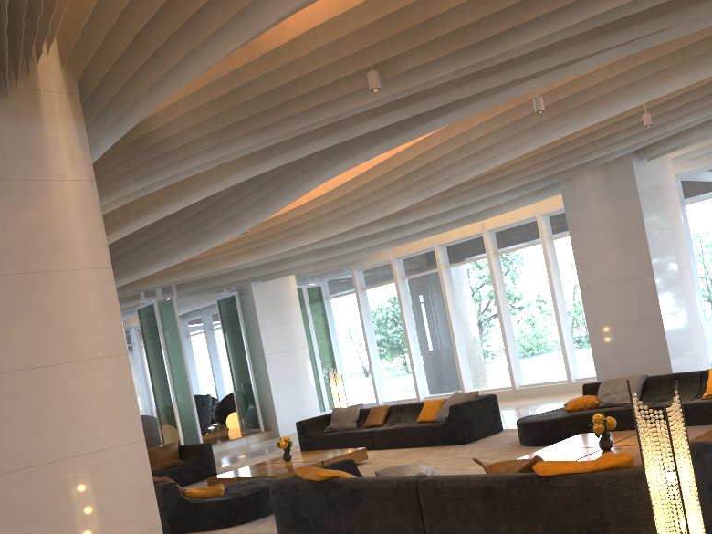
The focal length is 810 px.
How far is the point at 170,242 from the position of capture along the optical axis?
12.8 metres

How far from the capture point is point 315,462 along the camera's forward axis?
1069 centimetres

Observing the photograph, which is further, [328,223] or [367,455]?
[328,223]

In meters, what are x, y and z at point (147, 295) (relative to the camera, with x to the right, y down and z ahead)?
(-4.55, 0.64, 18.21)

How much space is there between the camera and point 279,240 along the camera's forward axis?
14059mm

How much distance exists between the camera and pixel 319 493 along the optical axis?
6560 millimetres

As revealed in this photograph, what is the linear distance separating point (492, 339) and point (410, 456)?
6.36 m

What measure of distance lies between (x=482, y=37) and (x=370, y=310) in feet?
45.8

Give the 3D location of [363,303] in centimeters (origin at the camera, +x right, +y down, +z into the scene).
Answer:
(19, 88, 1951)

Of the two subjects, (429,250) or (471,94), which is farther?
(429,250)

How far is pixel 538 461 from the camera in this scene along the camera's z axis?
5.26 meters

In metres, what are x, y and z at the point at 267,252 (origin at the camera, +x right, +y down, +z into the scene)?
(-1.53, -0.24, 14.46)

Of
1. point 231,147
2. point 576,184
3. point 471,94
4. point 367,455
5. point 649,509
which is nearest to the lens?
point 649,509

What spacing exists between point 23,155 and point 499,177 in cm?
758

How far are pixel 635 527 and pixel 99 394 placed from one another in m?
3.63

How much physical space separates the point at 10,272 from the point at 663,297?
8.85 meters

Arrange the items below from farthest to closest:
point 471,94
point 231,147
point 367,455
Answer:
1. point 367,455
2. point 231,147
3. point 471,94

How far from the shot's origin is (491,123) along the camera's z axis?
9.25 meters

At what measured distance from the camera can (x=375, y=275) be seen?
63.3ft

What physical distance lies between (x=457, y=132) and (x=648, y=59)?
248cm

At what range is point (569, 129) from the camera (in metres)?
8.96

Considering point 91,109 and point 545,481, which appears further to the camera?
point 91,109

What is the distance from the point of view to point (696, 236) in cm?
1344
